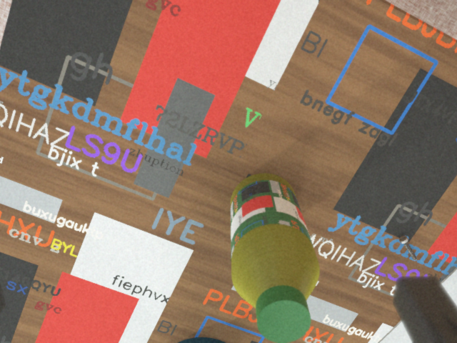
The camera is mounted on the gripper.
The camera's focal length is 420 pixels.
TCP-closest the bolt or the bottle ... The bottle.
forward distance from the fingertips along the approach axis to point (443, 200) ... 10.2 inches.
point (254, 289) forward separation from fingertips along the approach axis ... 5.1 inches.
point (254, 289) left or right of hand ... Right.
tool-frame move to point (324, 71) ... Right: 2.9 inches, up: 0.4 inches, forward: 10.1 inches.
